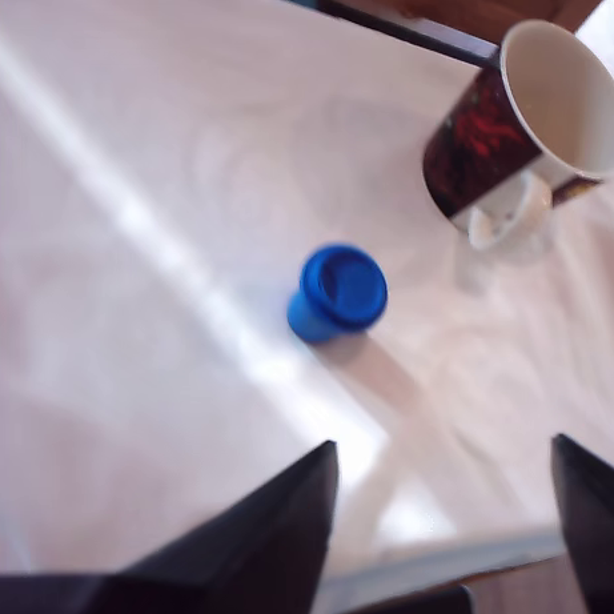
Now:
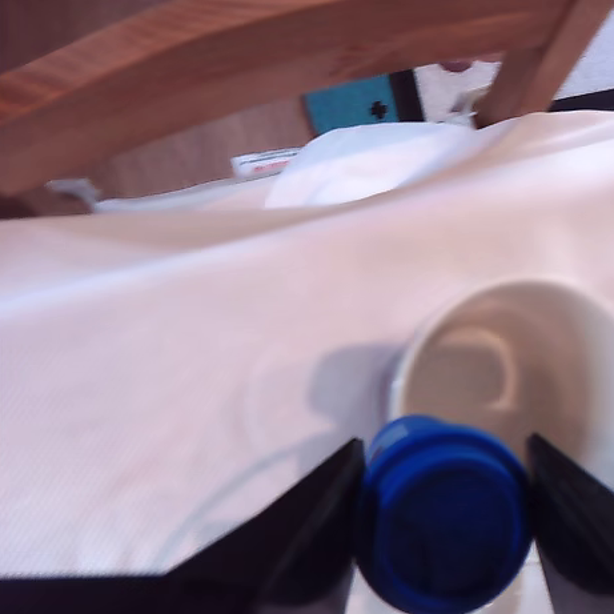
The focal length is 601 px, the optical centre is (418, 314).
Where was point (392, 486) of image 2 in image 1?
moved
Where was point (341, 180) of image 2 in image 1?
hidden
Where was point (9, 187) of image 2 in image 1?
out of view
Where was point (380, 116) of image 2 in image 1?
hidden
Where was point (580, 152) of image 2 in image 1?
hidden
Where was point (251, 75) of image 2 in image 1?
out of view
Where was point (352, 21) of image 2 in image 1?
out of view
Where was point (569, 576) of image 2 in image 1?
on the gripper
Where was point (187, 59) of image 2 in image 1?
out of view
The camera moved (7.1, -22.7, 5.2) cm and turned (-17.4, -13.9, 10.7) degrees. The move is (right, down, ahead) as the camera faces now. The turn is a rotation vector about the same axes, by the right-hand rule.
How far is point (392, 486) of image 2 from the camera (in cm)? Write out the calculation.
In image 1: it moved, so can't triangulate
Depth: about 10.3 cm
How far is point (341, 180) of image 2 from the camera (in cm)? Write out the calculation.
In image 1: hidden, so can't triangulate
Depth: about 35.6 cm
